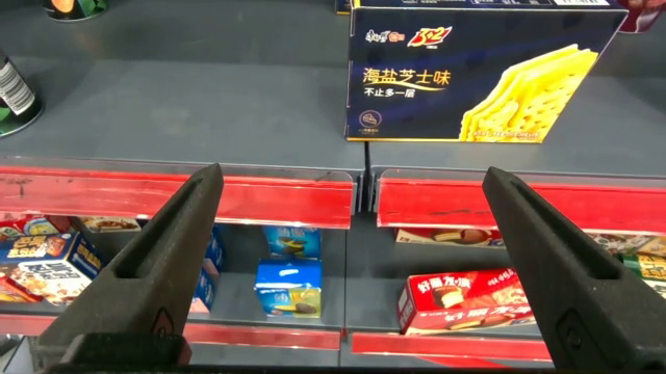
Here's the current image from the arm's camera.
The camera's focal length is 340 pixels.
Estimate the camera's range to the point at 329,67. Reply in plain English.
Measured from the camera, the point at 329,67 is 13.5 inches away.

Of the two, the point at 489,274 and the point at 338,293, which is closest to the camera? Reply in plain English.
Of the point at 489,274 and the point at 338,293, the camera is closer to the point at 489,274.

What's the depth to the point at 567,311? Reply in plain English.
The point at 567,311 has a depth from the camera of 3.2 inches.

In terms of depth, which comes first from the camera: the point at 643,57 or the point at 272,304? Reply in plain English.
From the camera's viewpoint, the closer of the point at 643,57 and the point at 272,304 is the point at 643,57.

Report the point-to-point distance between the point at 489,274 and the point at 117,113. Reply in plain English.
The Euclidean distance from the point at 489,274 to the point at 117,113 measures 20.4 inches.

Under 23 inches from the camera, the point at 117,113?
yes

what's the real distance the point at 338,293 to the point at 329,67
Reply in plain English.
The point at 329,67 lies at a distance from the point at 338,293 of about 16.2 inches.

